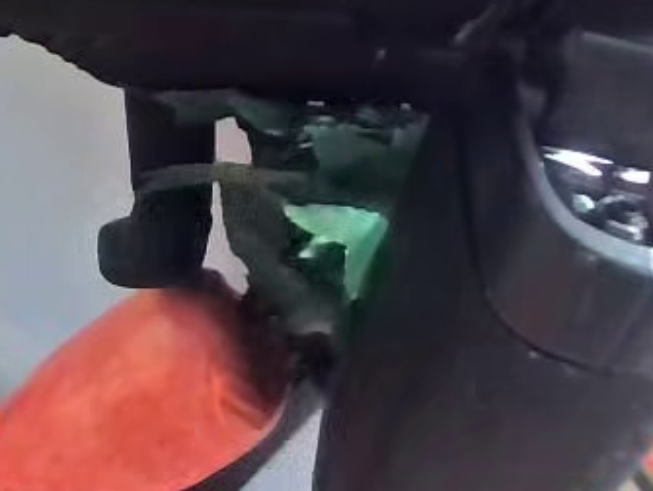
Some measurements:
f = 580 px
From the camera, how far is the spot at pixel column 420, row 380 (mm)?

62 mm

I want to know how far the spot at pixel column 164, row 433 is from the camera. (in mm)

107 mm

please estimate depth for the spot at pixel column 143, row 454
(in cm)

10.8 cm

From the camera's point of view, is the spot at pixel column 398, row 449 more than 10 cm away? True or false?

false

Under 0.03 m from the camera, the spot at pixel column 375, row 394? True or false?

false

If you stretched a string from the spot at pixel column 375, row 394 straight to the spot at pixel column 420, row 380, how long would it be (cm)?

0.8 cm

